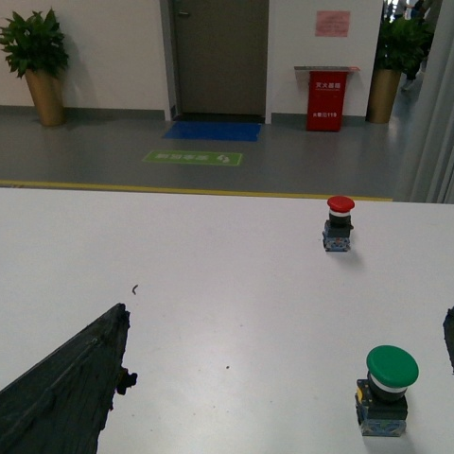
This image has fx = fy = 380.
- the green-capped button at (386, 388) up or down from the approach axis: down
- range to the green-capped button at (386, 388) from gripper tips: 21.5 centimetres
